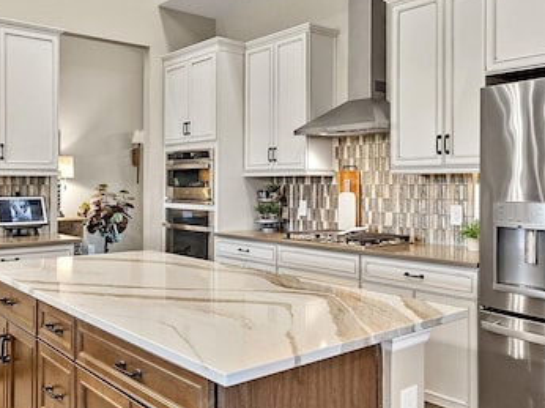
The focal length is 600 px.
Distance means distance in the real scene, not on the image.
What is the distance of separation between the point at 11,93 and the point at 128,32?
4.48 ft

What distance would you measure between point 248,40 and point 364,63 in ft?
5.44

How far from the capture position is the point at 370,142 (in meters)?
4.53

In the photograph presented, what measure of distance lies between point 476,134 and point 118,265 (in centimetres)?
212

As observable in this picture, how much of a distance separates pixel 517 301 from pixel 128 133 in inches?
231

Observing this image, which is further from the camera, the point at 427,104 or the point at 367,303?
the point at 427,104

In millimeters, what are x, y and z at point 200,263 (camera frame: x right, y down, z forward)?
(-346, 291, 2924)

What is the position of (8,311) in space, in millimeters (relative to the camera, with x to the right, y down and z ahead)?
(-1156, 471, 2649)

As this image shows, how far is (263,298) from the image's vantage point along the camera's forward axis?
2.10 meters

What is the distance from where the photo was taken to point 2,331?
2729mm

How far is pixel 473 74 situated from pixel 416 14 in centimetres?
58

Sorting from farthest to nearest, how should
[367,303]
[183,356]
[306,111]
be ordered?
[306,111] → [367,303] → [183,356]

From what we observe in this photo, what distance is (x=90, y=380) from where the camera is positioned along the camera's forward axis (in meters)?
1.93

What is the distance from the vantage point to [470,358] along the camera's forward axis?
3184 mm

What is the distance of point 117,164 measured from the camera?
300 inches

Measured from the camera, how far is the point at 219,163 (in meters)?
5.01

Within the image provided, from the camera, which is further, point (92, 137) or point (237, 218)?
point (92, 137)

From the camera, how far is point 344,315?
1826mm

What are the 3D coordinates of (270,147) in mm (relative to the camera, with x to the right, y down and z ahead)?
(-17, -454, 4867)

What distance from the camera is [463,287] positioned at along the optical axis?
316cm

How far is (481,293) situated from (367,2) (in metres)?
2.35

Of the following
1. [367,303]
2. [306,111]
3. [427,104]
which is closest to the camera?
[367,303]
